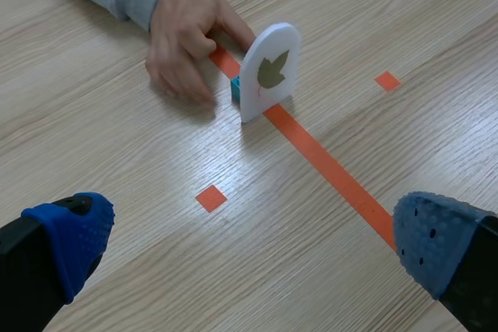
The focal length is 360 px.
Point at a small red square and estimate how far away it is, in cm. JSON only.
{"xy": [211, 198], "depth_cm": 30.9}
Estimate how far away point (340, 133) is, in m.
0.33
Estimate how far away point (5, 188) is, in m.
0.32
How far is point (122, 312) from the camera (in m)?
0.27
